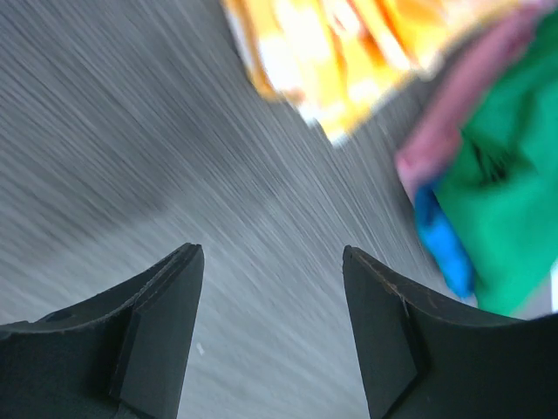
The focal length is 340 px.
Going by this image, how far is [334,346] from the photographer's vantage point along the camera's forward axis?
277 millimetres

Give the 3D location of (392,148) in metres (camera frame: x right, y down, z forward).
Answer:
(0.081, -0.045, 0.245)

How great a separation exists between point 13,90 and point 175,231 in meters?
0.084

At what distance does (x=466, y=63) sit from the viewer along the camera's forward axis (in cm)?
23.7

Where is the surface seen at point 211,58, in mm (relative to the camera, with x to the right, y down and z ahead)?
(-31, -69, 154)

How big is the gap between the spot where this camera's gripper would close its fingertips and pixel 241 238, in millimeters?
48

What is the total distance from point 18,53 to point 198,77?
65mm

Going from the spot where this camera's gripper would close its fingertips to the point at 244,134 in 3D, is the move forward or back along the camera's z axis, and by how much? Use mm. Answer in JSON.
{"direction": "forward", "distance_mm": 26}

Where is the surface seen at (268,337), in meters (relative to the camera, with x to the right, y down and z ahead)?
(-0.007, 0.085, 0.231)

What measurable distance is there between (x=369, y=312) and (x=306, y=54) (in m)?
0.123

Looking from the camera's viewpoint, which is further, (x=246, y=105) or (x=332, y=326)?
(x=332, y=326)

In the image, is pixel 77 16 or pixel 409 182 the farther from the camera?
pixel 409 182

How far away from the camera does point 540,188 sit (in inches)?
8.36

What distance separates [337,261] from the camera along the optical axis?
24.8 centimetres

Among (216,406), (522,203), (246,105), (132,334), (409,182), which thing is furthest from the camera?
(409,182)

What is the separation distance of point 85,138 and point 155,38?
0.050m

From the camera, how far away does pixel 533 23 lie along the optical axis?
0.231m

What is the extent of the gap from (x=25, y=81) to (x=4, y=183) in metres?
0.038

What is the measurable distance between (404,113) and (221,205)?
14.8 cm

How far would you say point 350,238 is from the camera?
9.76 inches

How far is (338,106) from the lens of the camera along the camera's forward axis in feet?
0.616

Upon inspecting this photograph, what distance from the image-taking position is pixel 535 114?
205 millimetres

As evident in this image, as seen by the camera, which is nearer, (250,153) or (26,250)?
(26,250)

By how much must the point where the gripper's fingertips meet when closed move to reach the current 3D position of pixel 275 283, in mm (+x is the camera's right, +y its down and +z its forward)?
(1, 28, 70)

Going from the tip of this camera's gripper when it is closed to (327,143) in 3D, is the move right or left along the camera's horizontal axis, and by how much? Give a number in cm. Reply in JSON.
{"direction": "right", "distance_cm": 3.2}

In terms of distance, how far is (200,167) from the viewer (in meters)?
0.167

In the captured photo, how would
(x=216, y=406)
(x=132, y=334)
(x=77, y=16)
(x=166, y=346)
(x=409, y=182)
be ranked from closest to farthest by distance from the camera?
(x=132, y=334), (x=166, y=346), (x=77, y=16), (x=216, y=406), (x=409, y=182)
